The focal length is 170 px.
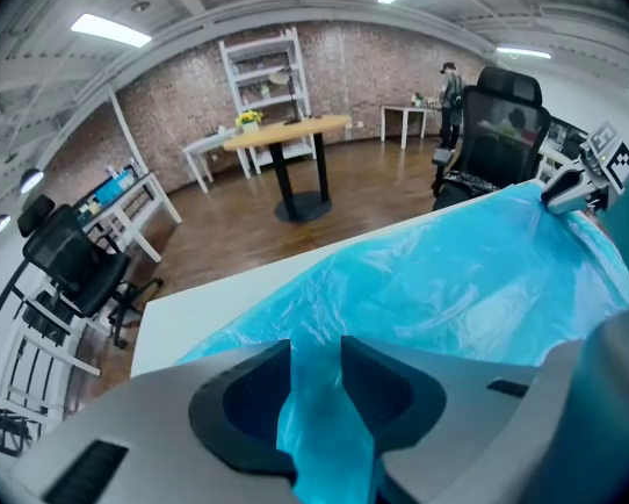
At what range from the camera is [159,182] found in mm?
2667

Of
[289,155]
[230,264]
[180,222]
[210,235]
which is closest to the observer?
[230,264]

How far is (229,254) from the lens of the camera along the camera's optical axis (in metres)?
1.36

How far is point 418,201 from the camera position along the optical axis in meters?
1.52

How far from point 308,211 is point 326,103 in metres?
2.55

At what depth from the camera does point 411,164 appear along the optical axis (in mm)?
2177

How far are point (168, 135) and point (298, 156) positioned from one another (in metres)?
2.44

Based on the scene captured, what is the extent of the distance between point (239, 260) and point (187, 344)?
4.165 feet

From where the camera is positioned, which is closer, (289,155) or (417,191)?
(417,191)

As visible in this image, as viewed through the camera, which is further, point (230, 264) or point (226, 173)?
point (226, 173)

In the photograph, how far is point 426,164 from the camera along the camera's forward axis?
214.8 centimetres

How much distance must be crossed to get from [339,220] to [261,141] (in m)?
0.86

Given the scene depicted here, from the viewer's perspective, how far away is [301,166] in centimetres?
255.2

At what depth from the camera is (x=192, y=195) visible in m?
2.52

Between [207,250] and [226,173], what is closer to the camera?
[207,250]

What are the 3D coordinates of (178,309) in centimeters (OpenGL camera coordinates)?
(-13.9, -5.9, -14.7)

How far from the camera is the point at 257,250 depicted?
135.4 cm

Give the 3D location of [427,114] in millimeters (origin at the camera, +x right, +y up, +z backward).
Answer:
(2617, 3166, -2978)

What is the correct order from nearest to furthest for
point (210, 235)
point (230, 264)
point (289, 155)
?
point (230, 264), point (210, 235), point (289, 155)

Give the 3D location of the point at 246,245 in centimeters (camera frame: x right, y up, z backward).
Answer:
(-56.9, 5.3, -141.0)

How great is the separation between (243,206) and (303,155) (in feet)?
5.81

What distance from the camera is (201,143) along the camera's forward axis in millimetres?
1985

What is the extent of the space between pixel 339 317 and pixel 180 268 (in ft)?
5.65
